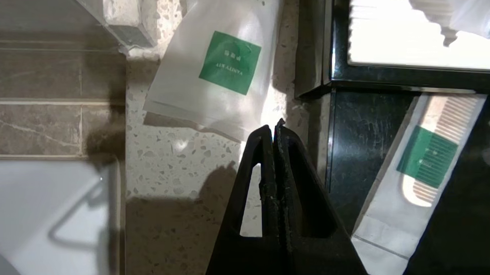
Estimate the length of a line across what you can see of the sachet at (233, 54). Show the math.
True size: about 5.8 cm
Opposite edges: (173, 36), (272, 66)
Size in the image = sqrt((272 - 173)^2 + (66 - 36)^2) = 103 px
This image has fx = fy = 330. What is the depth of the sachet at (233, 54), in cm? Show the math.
Distance from the camera = focal length * true size / size in the image = 330 * 5.8 / 103 = 18.6 cm
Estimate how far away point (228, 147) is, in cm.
20.0
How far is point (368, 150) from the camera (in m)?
0.191
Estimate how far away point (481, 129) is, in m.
0.195
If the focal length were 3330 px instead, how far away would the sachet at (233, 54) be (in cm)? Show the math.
Distance from the camera = focal length * true size / size in the image = 3330 * 5.8 / 103 = 187.5 cm
